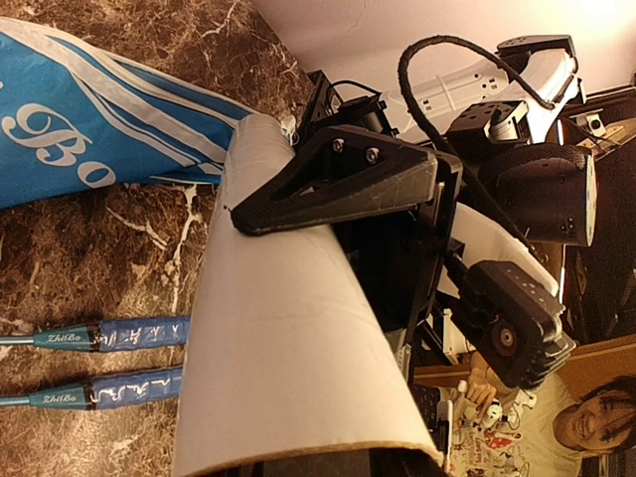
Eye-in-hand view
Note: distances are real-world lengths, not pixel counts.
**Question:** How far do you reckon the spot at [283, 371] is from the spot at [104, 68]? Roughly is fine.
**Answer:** around 32 cm

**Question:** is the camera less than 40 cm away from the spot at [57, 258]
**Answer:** yes

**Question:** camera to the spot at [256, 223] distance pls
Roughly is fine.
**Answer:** around 12 cm

